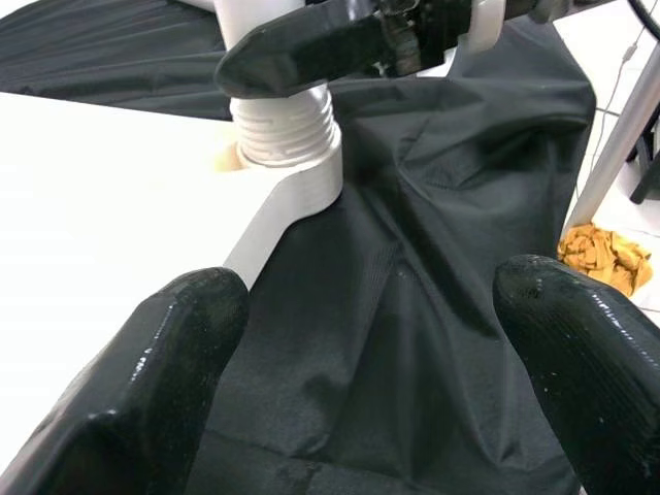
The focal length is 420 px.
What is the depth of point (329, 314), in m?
0.170
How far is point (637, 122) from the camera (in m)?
0.698
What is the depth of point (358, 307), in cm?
17.1
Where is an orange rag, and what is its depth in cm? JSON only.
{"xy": [603, 254], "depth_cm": 85.0}
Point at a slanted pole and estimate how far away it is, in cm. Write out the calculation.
Pixel: (618, 134)
Edge pixels: (611, 135), (634, 147)
Apparent size = sqrt((634 - 611)^2 + (147 - 135)^2) = 26 px
Physical size: about 4.4 cm
Depth = focal length * physical size / apparent size = 420 * 4.4 / 26 = 71.1 cm
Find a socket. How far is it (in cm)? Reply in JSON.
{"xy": [287, 138], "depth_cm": 19.6}
